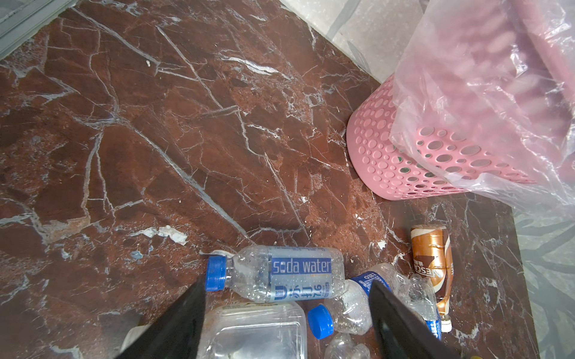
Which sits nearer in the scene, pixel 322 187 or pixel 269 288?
pixel 269 288

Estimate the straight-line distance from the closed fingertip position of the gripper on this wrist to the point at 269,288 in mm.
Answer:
129

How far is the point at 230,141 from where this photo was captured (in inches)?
11.47

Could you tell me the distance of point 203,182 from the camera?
260 mm

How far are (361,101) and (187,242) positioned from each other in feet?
1.40

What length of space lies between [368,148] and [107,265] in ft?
1.20

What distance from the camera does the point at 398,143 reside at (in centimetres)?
27.1

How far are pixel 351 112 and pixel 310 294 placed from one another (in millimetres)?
343

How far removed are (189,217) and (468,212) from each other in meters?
0.66

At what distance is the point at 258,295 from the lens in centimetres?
20.6

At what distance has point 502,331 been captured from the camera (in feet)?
1.50

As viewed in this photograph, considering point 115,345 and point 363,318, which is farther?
point 363,318

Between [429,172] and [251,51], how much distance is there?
335 mm

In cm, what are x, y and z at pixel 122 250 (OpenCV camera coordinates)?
(-16.9, 6.9, 20.7)

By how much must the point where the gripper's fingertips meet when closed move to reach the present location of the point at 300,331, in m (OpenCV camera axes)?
(0.015, 0.092, 0.107)

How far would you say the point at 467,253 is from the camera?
0.48 metres

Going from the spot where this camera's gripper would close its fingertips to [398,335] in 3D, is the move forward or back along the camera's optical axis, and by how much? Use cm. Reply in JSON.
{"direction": "back", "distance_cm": 2.3}

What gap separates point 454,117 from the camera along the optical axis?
212 mm

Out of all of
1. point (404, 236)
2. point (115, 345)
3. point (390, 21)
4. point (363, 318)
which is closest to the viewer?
point (115, 345)

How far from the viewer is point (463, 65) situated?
0.19 meters

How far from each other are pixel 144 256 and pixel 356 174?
342 mm

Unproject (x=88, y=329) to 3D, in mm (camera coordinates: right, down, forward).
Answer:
(-180, 128, 183)

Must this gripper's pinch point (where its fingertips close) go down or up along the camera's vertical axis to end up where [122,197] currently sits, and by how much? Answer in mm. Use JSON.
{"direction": "up", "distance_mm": 32}

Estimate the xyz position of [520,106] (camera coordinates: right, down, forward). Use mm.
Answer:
(197, -57, 169)

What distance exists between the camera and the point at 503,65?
6.72 inches

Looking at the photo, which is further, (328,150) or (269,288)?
(328,150)

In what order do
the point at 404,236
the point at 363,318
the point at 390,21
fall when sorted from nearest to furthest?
the point at 363,318
the point at 404,236
the point at 390,21
